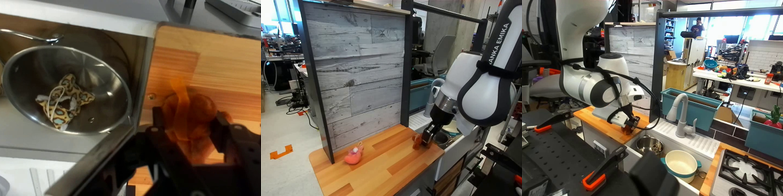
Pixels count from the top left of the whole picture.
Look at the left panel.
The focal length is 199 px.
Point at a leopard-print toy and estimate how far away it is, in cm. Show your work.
Location: (69, 101)
Edges: (46, 117), (78, 85)
Span in the image = sqrt((78 - 46)^2 + (117 - 85)^2) = 45 px
True span: about 5.1 cm
Distance from the camera = focal length * true span / span in the image = 199 * 5.1 / 45 = 22.6 cm
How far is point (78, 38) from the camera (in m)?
0.20
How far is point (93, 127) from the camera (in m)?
0.23
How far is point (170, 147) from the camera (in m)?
0.10
